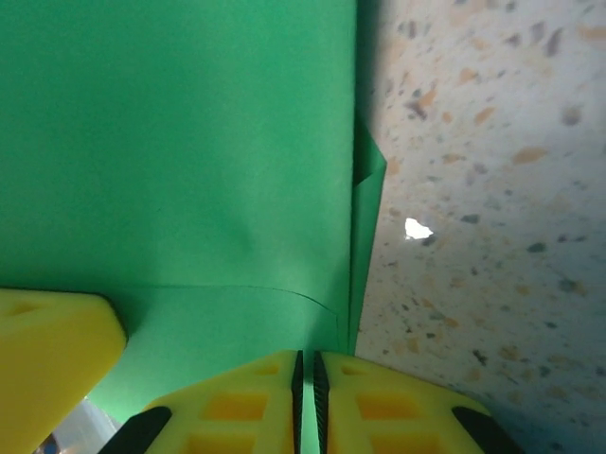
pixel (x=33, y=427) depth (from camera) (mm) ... 68
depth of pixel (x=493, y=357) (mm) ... 63
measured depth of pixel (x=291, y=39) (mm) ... 64
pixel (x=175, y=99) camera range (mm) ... 78
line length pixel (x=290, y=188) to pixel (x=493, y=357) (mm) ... 48
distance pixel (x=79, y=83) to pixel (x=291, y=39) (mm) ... 51
